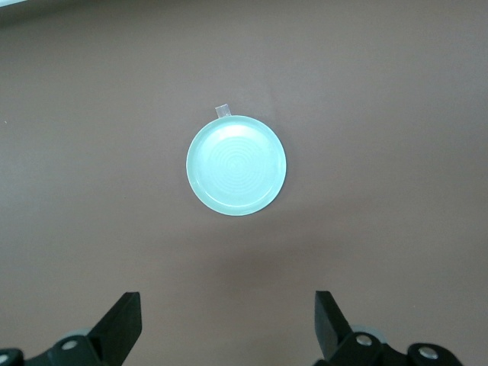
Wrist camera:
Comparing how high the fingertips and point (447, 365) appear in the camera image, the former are higher.
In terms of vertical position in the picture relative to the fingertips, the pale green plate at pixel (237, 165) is further up.
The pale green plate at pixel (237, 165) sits 40.7 cm from the gripper's fingertips.
